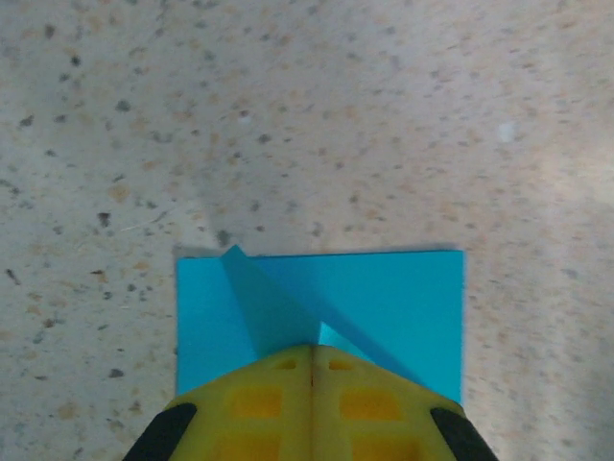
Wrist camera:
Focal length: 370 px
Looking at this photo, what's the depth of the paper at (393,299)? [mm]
~120 millimeters

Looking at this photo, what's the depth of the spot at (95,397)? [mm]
~84 millimeters

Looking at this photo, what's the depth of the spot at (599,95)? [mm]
~174 millimeters

